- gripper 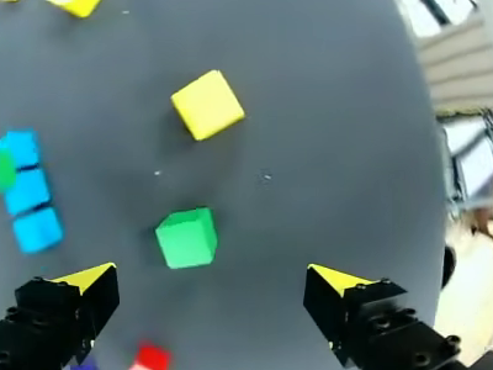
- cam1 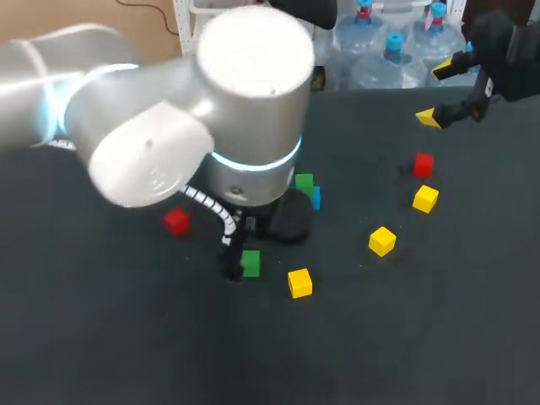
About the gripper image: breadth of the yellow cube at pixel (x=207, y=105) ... 3.2 cm
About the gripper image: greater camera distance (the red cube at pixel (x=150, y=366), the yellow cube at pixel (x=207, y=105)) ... The red cube
